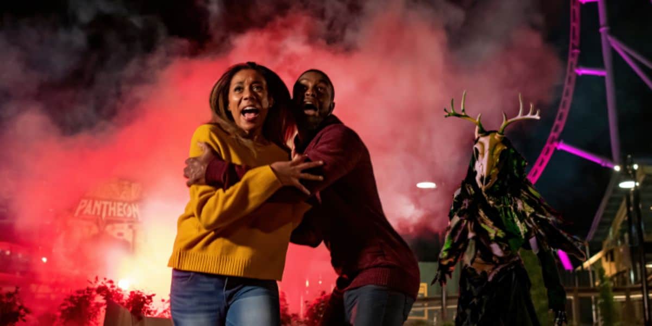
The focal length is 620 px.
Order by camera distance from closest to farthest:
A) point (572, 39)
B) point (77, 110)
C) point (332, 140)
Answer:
point (332, 140) < point (77, 110) < point (572, 39)

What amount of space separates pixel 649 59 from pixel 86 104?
1124cm

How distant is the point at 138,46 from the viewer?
8219 millimetres

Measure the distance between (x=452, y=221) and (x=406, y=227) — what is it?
8.03 m

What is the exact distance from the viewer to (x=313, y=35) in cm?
901

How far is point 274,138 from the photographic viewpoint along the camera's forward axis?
2.19 m

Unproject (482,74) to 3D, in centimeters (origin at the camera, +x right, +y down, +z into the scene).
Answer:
(255, -144, 1020)

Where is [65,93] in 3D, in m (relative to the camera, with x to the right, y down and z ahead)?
(-3.32, -0.88, 7.94)

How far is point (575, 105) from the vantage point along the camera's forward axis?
17078mm

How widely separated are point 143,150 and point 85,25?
1.91m

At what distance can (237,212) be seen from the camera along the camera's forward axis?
1754 mm

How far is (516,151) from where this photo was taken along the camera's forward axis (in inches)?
96.3

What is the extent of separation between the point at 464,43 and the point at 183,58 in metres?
4.41

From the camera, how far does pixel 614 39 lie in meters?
13.9

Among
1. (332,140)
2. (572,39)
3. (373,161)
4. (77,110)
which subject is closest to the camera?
(332,140)

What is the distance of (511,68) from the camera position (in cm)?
1052

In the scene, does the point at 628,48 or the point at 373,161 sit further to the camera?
the point at 628,48

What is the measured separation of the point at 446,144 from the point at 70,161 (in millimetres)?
5681

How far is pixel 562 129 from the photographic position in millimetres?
12625

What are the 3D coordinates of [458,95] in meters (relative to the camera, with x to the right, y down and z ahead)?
(2.12, -1.07, 9.93)

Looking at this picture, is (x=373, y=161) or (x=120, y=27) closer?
(x=120, y=27)

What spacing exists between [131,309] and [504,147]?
13.5ft

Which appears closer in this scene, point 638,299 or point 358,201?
point 358,201
